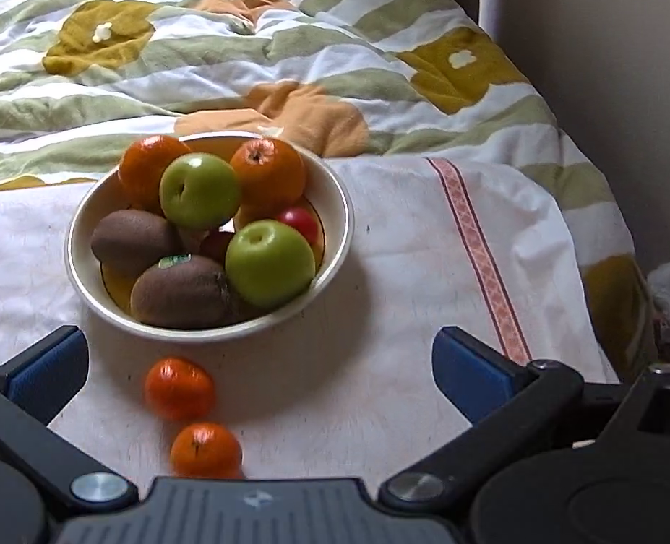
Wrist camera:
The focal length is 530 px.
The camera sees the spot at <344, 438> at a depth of 29.7 cm.
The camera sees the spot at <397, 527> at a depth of 5.6 cm.
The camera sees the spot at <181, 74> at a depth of 83.8 cm.
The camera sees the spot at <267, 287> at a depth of 31.3 cm.
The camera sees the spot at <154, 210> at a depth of 37.5 cm.
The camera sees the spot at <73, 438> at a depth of 28.4 cm.
